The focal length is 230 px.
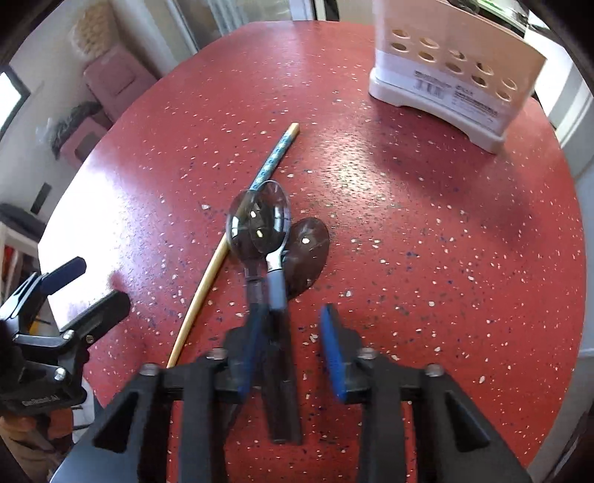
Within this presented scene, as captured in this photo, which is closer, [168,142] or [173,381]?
[173,381]

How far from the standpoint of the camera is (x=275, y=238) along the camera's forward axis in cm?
12.6

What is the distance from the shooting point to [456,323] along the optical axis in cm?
10.8

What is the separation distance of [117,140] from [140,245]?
241 mm

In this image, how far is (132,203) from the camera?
0.605ft

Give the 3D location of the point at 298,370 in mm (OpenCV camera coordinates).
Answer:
(4, 66, 117)

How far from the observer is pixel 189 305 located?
140 mm

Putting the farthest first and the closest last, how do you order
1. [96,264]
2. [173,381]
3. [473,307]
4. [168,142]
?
[168,142] > [96,264] > [473,307] > [173,381]

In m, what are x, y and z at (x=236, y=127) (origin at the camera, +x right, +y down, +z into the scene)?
(-0.052, -0.120, 0.189)

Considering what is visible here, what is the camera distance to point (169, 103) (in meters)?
0.24

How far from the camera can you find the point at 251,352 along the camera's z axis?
8.2 cm

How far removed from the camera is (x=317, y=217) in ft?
0.47

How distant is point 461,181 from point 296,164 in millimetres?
132

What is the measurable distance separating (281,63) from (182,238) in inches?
10.38

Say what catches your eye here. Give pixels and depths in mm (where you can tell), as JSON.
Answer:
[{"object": "shiny black spoon", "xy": [260, 223], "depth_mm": 127}, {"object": "white perforated plastic utensil holder", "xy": [453, 71]}]

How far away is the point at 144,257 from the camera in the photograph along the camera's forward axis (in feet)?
0.52

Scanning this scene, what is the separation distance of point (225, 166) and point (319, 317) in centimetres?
13.7

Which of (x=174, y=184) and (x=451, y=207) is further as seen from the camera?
(x=174, y=184)
